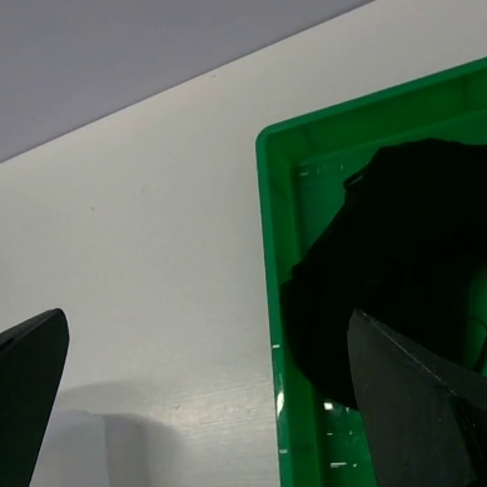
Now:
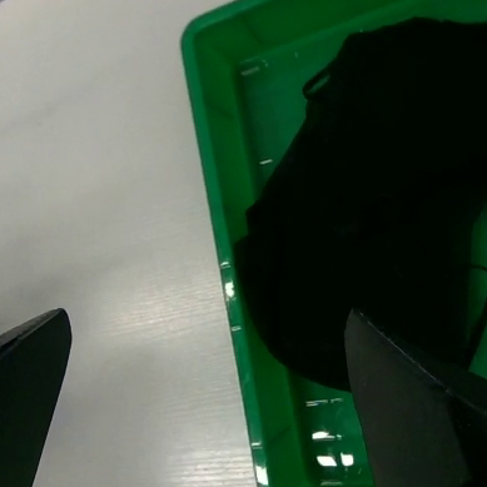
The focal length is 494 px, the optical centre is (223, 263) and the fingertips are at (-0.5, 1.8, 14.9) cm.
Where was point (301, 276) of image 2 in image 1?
[331, 317]
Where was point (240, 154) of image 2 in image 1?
[292, 228]
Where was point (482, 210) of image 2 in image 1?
[480, 279]
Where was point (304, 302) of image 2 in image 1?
[332, 337]
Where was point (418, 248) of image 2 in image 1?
[426, 299]
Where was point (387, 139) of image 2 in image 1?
[405, 219]
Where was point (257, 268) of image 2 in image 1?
[296, 305]
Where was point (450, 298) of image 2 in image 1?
[450, 339]
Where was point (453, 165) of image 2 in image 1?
[455, 240]
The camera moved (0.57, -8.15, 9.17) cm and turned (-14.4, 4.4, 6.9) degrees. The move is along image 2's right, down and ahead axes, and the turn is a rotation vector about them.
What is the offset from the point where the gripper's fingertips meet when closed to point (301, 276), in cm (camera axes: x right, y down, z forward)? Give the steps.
In image 1: (331, 317)
Lens distortion: small
Corrected for the turn = (331, 317) rotated by (14.4, -4.4, -6.9) degrees = (291, 181)
Shift in y = 181 - 276 = -95 px
Pixels from centre = 181 - 263 = -82 px
Depth = (focal length * move down - pixels from centre * move ahead) / shift = (494 * (-8.15) - (-82) * 9.17) / (-95) = (-4026.1 - (-751.94)) / (-95) = -3274.16 / (-95) = 34.5 cm
Right of the camera = (x - centre x) * depth / focal length = (301 - 223) * 34.5 / 494 = 5.4 cm
Down from the camera = (y - centre y) * depth / focal length = (276 - 263) * 34.5 / 494 = 0.9 cm
Offset = (right, down, depth) - fingertips = (5.4, 0.9, 34.5) - (-0.5, 1.8, 14.9) = (5.9, -0.9, 19.6) cm
Between the fingers? no
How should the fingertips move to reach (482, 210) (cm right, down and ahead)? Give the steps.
In image 1: (480, 279)
Lens distortion: small
Corrected for the turn = (480, 279) rotated by (14.4, -4.4, -6.9) degrees = (433, 126)
Shift in y = 126 - 210 = -84 px
Pixels from centre = 126 - 263 = -137 px
Depth = (focal length * move down - pixels from centre * move ahead) / shift = (494 * (-8.15) - (-137) * 9.17) / (-84) = (-4026.1 - (-1256.29)) / (-84) = -2769.81 / (-84) = 33.0 cm
Right of the camera ≈ 17.5 cm
Down from the camera ≈ -3.5 cm
Offset = (right, down, depth) - fingertips = (17.5, -3.5, 33.0) - (-0.5, 1.8, 14.9) = (18.0, -5.3, 18.1) cm
Between the fingers? no
